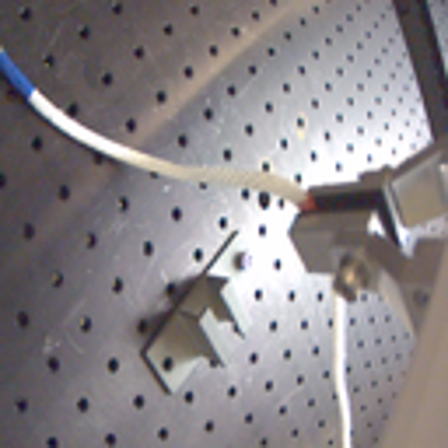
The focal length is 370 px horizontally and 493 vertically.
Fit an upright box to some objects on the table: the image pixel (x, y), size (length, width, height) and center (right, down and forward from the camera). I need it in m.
1. gray metal bracket: [194, 334], [0.088, 0.032, 0.029], [-0.005, 0.042, 0.222] m

